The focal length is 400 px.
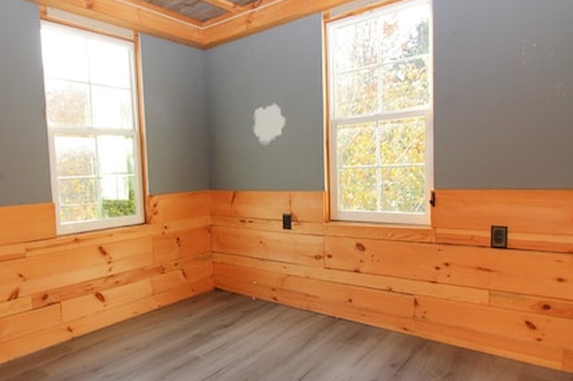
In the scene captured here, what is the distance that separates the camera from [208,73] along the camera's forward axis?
369 cm

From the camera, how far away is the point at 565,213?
220 cm

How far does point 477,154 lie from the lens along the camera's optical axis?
243 centimetres

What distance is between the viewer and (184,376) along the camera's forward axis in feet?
6.99

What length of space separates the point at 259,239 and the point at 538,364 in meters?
2.06

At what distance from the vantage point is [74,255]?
8.69ft

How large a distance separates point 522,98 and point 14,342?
3269 millimetres

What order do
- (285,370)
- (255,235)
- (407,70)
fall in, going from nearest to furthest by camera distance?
(285,370), (407,70), (255,235)

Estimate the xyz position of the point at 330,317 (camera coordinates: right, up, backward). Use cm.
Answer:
(33, -96, -300)

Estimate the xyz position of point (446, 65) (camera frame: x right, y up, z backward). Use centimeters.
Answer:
(93, 73, -250)

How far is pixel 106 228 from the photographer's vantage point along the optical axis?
292cm

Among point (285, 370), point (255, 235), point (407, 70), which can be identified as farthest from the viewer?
point (255, 235)

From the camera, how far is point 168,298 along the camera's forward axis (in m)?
3.31

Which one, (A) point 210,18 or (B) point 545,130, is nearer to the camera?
(B) point 545,130

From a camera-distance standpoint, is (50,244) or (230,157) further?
(230,157)

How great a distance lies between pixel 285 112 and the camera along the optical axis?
3.21m

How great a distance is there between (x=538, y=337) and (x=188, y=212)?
2.67 meters

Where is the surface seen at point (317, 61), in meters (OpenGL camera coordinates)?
(0.21, 0.94, -3.03)

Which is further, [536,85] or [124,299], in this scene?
[124,299]

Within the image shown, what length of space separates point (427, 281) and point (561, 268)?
69cm

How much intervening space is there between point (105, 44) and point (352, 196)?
2.15 metres

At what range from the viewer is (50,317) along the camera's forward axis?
2501 millimetres

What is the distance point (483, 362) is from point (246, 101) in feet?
8.29
